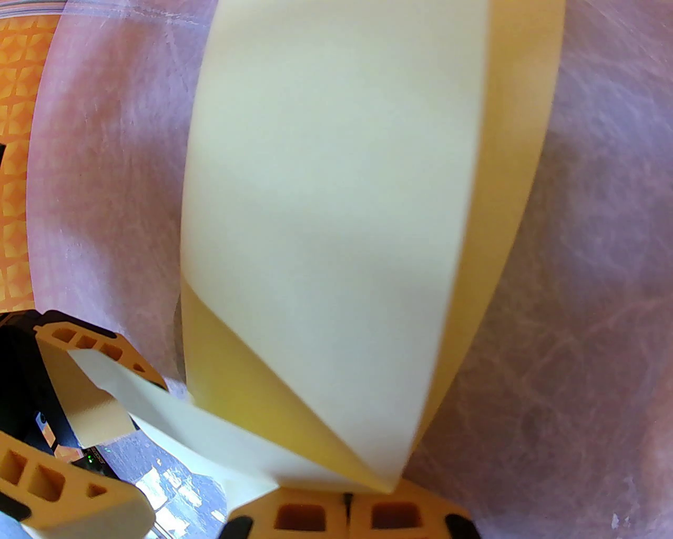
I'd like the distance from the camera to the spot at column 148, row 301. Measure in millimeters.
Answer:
132mm
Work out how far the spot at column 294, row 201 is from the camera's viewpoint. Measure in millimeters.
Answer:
75mm
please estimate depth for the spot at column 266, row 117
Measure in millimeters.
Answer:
75mm
